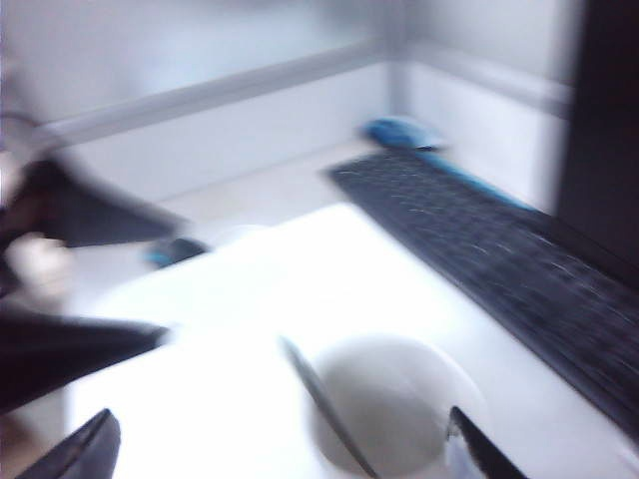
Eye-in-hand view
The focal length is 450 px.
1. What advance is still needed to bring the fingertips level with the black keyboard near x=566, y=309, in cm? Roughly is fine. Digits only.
23
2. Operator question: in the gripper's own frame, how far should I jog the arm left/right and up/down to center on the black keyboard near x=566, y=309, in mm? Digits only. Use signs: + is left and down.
[-201, 163]
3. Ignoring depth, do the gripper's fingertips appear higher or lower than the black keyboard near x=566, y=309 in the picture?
lower
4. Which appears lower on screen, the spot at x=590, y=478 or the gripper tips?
the spot at x=590, y=478
